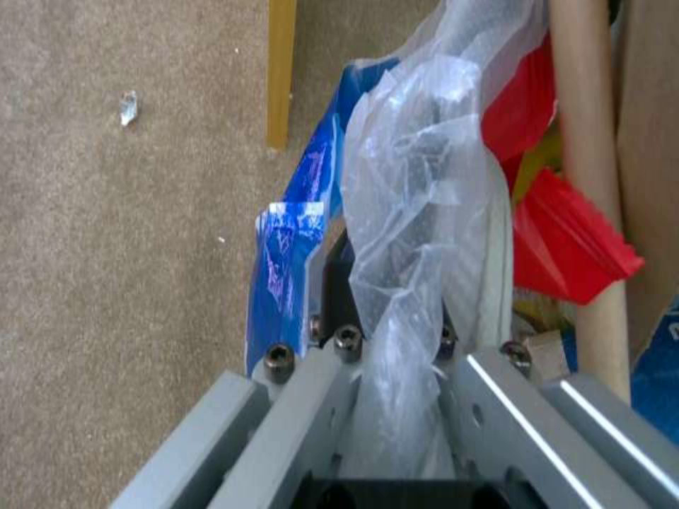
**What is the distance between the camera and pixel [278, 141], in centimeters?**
~42.7 centimeters.

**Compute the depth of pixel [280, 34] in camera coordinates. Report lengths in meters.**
~0.316 meters.

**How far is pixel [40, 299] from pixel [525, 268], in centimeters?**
~42.4 centimeters.

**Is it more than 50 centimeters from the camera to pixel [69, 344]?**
No.

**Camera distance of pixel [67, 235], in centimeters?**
~36.1 centimeters.

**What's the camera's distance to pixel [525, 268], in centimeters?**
~10.4 centimeters.

